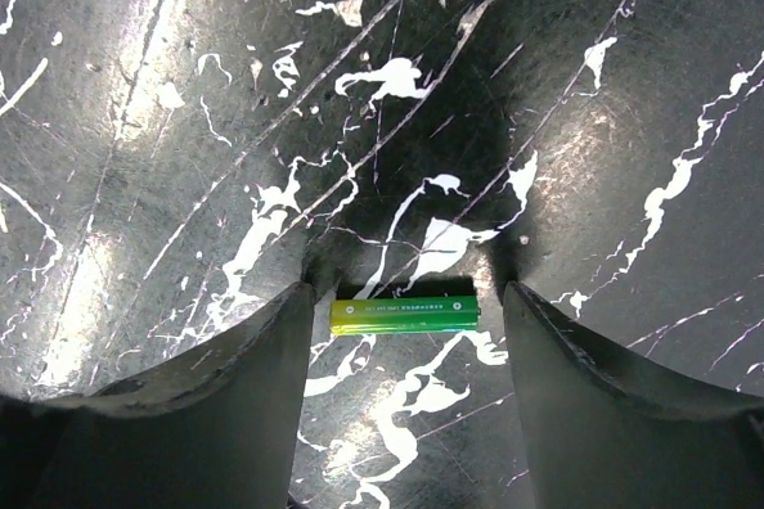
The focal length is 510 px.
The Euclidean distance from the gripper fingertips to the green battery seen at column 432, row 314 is 9 millimeters.
